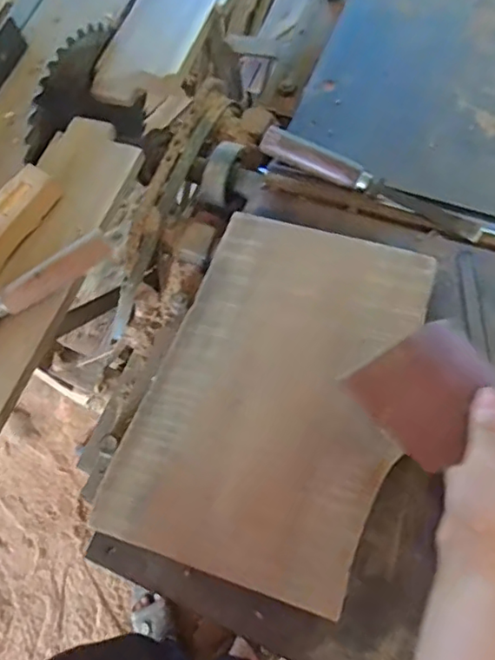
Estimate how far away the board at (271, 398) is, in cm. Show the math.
Endpoints: (341, 235), (211, 576)
Physical size ≈ 35.5 cm
Apparent size = sqrt((341 - 211)^2 + (576 - 235)^2) = 365 px
Focal length ≈ 560 px
Distance from the camera = focal length * physical size / apparent size = 560 * 35.5 / 365 = 54.5 cm
